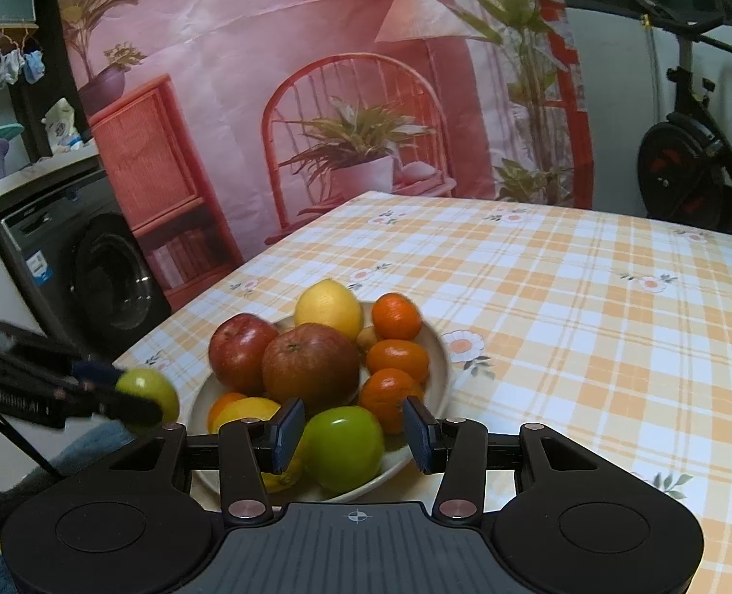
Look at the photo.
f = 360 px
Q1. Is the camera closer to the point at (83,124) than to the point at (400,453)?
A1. No

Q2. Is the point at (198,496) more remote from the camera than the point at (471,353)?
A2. No

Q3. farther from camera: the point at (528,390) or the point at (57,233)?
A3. The point at (57,233)

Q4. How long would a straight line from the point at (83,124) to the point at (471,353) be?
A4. About 1.539 metres

